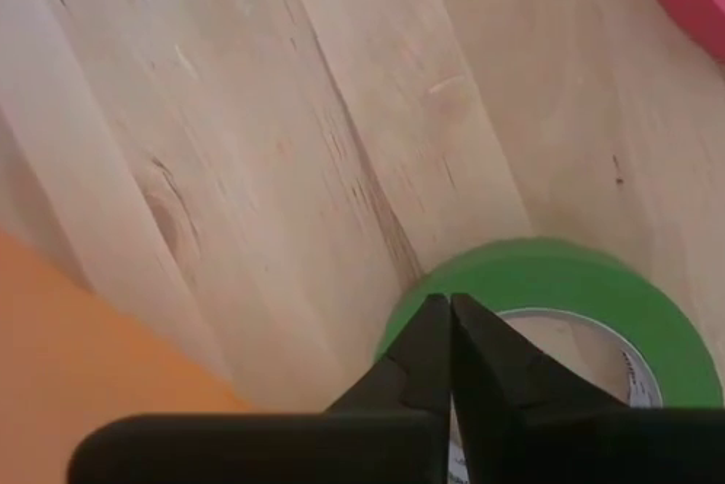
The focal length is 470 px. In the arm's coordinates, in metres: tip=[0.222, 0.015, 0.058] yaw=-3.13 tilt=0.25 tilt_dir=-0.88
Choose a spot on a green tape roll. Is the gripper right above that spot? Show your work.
Green tape roll: pixel (520, 274)
Going straight down, the gripper lands at: (460, 264)
Offset right in the image ≈ 0.019 m
Offset up in the image ≈ -0.001 m
Image right, in the arm's axes = (cos(yaw), sin(yaw)) = (cos(-3.13), sin(-3.13)) = (-1.000, -0.012)
Image up, in the arm's axes = (-sin(yaw), cos(yaw)) = (0.012, -1.000)
Move = offset right × image right + offset up × image up = 0.019 × (-1.000, -0.012) + (-0.001) × (0.012, -1.000) = (-0.019, 0.001) m
New position = tip + move = (0.222, 0.015) + (-0.019, 0.001) = (0.203, 0.016) m
Length of the move = √((-0.019)² + 0.001²) = 0.019 m
Lined up (within 0.02 m)? 0.019 < 0.02, so yes
